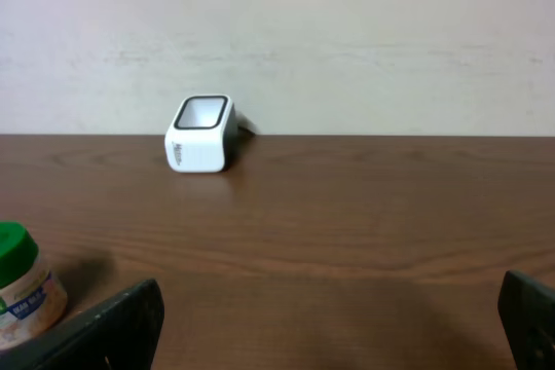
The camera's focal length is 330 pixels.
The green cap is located 28 cm from the end effector's fingertips.
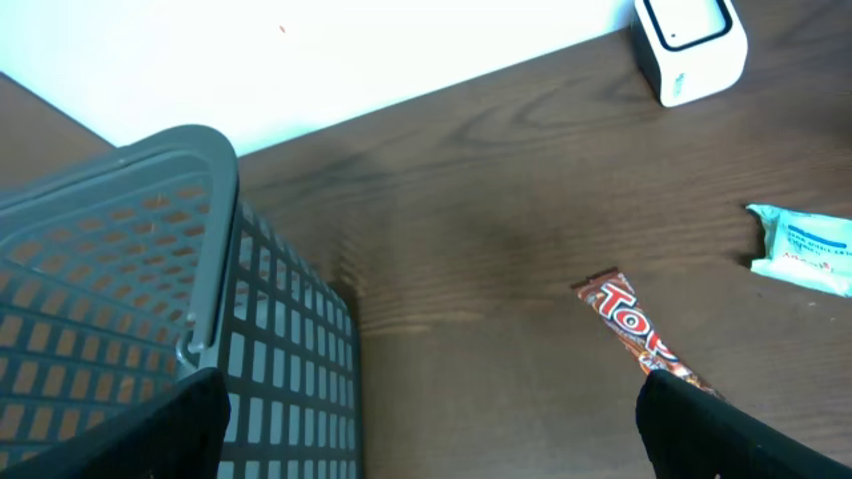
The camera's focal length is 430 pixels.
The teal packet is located 44 cm from the end effector's fingertips.
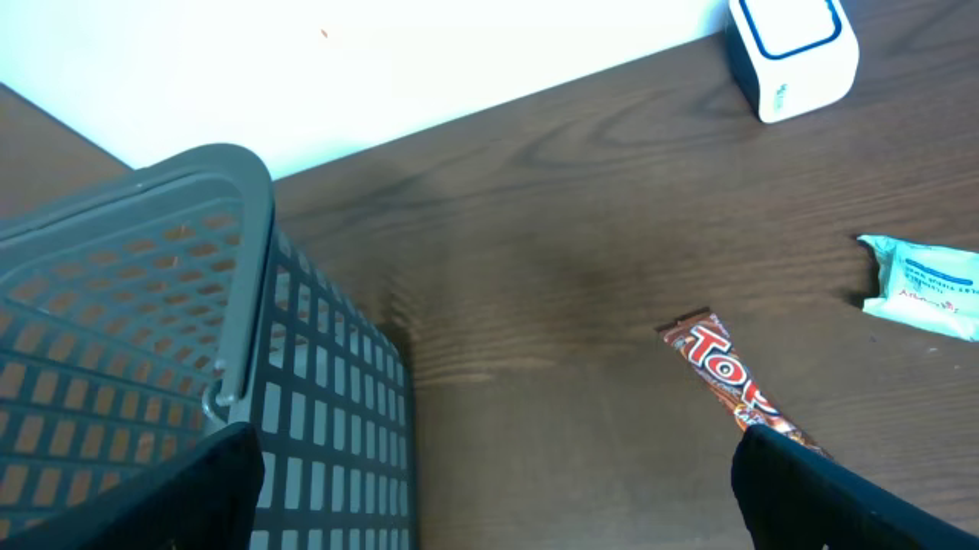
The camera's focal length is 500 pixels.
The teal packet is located 45 cm from the end effector's fingertips.
